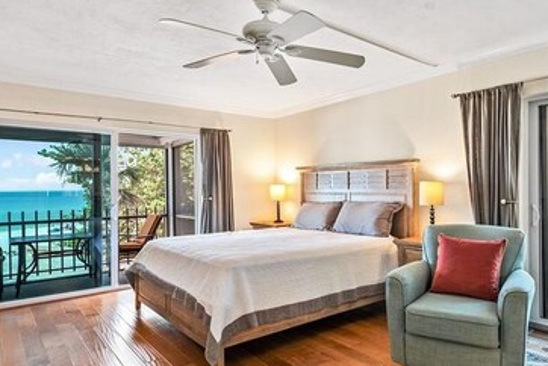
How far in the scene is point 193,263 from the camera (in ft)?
10.9

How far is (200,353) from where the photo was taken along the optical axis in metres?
3.24

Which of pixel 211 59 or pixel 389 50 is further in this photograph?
pixel 389 50

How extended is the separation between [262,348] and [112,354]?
3.61ft

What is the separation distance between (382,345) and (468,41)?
2.59 metres

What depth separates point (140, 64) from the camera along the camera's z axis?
14.0ft

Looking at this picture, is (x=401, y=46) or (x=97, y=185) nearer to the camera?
(x=401, y=46)

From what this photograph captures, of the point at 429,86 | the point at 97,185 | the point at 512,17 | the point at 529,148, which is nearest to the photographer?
the point at 512,17

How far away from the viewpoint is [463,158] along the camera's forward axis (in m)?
3.68

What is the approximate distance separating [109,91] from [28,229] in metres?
1.82

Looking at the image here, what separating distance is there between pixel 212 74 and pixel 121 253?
313cm

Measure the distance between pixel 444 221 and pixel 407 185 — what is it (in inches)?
21.7

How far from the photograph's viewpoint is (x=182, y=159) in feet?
21.5

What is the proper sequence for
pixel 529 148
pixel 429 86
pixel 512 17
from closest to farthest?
1. pixel 512 17
2. pixel 529 148
3. pixel 429 86

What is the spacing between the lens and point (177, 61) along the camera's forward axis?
409 cm

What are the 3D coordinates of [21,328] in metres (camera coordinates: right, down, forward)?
(-2.16, 1.30, 4.16)

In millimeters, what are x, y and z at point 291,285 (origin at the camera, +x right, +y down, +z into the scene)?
(162, 789, 3183)

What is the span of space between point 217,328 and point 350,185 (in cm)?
264

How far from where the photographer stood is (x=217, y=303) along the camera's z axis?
2885mm

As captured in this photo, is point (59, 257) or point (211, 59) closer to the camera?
point (211, 59)

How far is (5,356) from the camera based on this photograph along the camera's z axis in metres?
3.52

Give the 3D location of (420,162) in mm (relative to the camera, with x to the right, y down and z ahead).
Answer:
(1570, -220, 4113)

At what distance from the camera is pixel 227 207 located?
5.94 m
